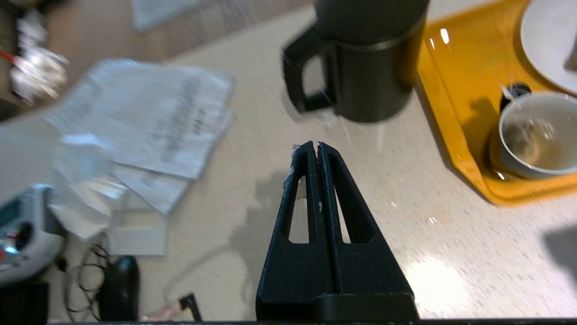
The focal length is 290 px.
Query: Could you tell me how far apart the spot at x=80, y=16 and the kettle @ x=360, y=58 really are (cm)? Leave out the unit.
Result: 263.8
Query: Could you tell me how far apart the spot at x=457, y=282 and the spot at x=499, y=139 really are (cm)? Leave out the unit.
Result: 19.0
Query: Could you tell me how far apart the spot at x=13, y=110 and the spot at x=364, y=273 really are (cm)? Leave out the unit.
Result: 266.9
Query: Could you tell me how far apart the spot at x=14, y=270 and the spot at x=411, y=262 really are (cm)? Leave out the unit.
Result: 64.2
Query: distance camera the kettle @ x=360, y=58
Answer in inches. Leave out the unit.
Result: 12.3
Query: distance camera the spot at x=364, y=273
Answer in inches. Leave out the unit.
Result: 2.9
